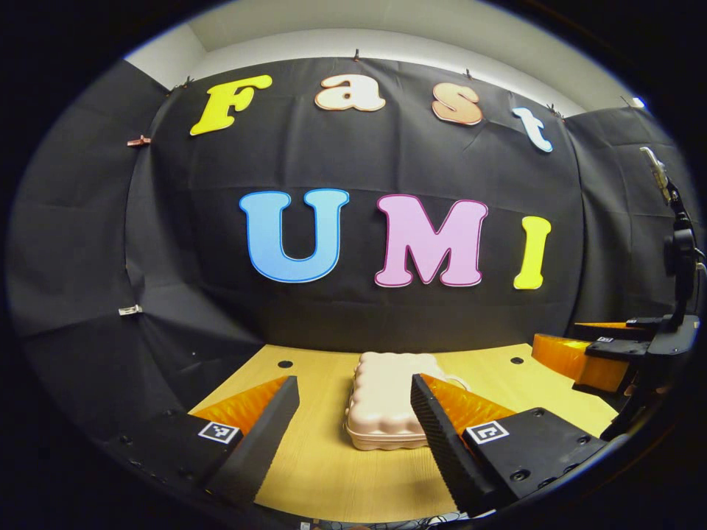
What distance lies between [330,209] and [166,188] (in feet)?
2.001

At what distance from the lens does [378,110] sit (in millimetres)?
591

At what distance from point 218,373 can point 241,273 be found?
0.465 meters

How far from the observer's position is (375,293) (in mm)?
713

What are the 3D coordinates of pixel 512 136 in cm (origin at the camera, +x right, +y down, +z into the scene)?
(57.1, -53.3, 58.5)

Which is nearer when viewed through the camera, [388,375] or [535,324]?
[388,375]

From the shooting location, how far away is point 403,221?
0.652 metres

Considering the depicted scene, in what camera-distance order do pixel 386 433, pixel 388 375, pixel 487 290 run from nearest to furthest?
1. pixel 386 433
2. pixel 388 375
3. pixel 487 290

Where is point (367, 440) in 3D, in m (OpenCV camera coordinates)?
(0.028, 0.406, 0.353)

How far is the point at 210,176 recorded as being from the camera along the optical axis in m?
0.614

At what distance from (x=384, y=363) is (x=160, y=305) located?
2.415 ft

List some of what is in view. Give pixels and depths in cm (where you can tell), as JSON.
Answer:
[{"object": "wooden table", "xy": [327, 471]}, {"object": "clip", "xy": [551, 109]}, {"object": "small pale pink suitcase", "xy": [386, 401], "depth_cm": 39.6}]

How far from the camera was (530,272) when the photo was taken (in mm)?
660

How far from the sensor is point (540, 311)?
0.683 m

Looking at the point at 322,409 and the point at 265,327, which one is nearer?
the point at 322,409

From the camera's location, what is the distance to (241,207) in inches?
25.47

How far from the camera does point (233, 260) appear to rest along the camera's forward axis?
68.8 cm

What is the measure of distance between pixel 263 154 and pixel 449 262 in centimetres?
68.1
